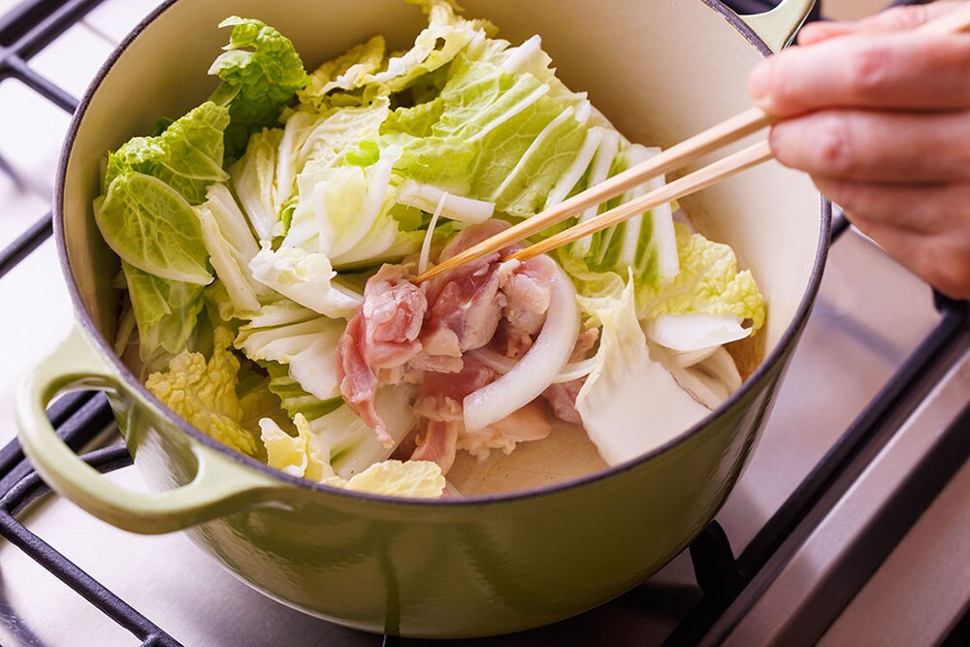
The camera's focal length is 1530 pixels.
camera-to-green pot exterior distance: 46.0 cm
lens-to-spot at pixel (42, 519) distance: 60.7 cm
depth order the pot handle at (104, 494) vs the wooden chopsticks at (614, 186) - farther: The wooden chopsticks
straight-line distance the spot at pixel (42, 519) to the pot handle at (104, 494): 18.6 cm
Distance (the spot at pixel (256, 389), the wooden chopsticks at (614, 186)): 17.5 cm
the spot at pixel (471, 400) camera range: 58.4 cm
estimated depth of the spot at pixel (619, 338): 58.2 cm
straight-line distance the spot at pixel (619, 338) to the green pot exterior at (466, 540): 14.8 cm
